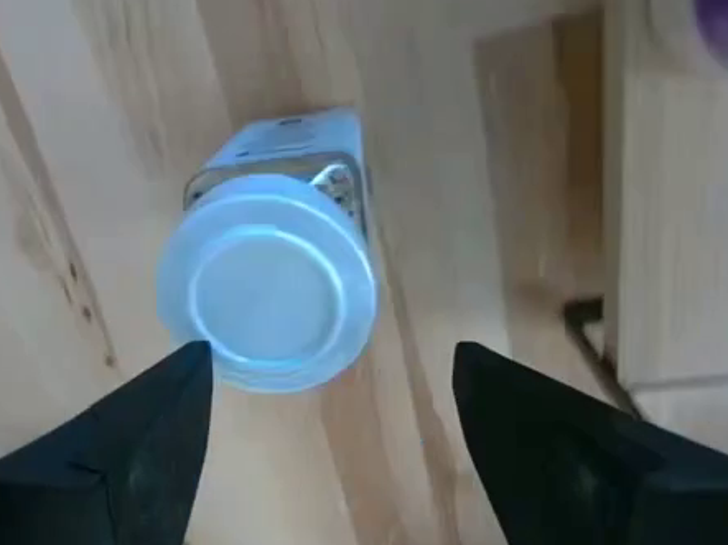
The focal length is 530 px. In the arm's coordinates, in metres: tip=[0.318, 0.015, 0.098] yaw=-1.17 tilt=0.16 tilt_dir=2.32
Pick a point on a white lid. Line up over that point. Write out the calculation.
White lid: pixel (267, 295)
Spot straight below the gripper: (336, 363)
Offset right in the picture ~ -0.014 m
Offset up in the picture ~ 0.016 m
Picture right, in the arm's axes = (cos(yaw), sin(yaw)) = (cos(-1.17), sin(-1.17)) = (0.390, -0.921)
Picture up, in the arm's axes = (-sin(yaw), cos(yaw)) = (0.921, 0.390)
Move = offset right * picture right + offset up * picture up = -0.014 * (0.390, -0.921) + 0.016 * (0.921, 0.390) = (0.009, 0.019) m
Target = tip + move = (0.318, 0.015) + (0.009, 0.019) = (0.327, 0.034) m
Length of the move = sqrt(0.009**2 + 0.019**2) = 0.021 m
Lined up before the move (within 0.02 m)? 0.021 >= 0.02, so no
